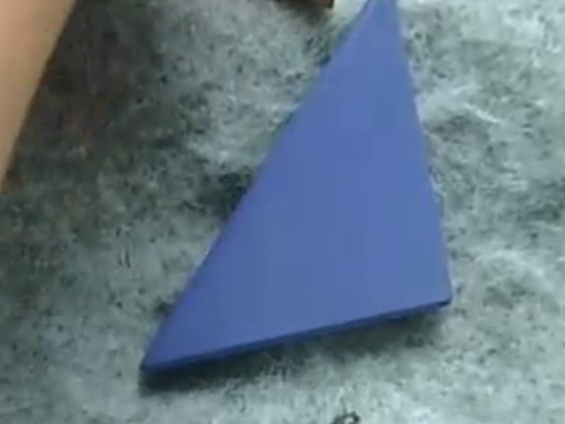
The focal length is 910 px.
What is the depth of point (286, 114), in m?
0.146
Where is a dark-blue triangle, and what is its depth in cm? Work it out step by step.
Location: (331, 244)
Edge pixels: (258, 175), (451, 294)
Size in pixels = √((451 - 258)² + (294 - 175)²) = 227 px
Physical size ≈ 3.3 cm
Depth = focal length · physical size / size in pixels = 910 · 3.3 / 227 = 13.2 cm
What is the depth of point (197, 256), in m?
0.143
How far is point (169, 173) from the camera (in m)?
0.146
